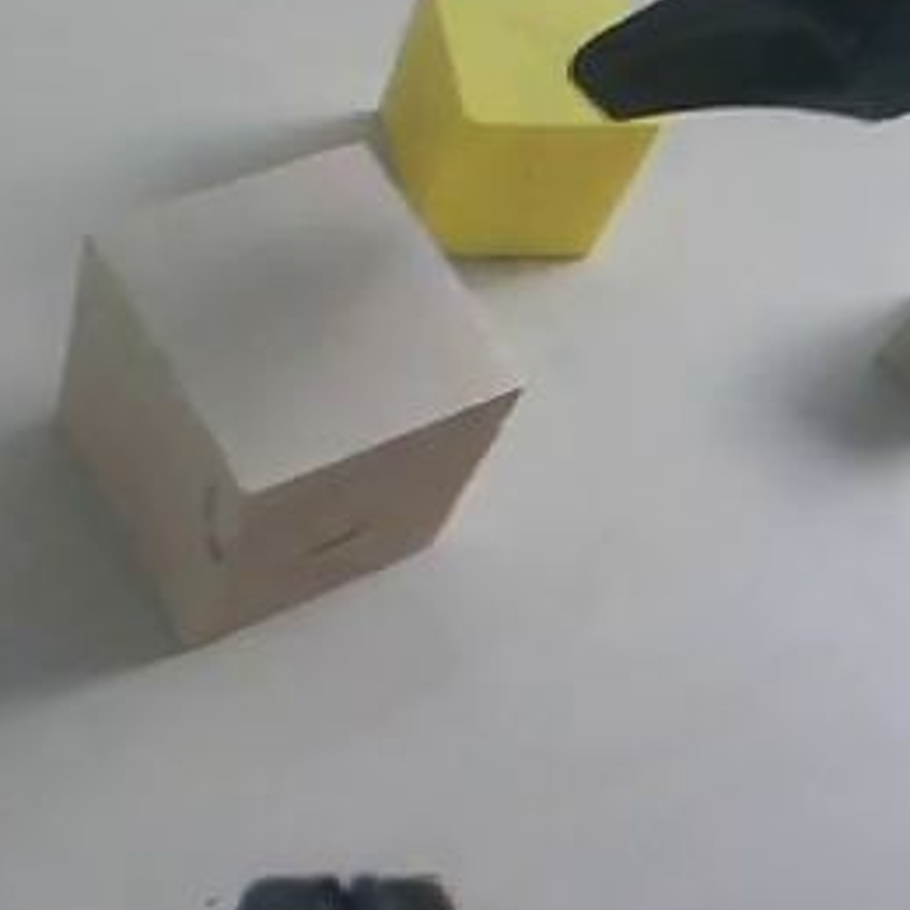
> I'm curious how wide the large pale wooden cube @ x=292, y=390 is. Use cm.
10.8 cm
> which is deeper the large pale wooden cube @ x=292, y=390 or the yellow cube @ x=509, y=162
the yellow cube
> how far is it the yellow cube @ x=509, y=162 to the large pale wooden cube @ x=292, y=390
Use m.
0.135 m
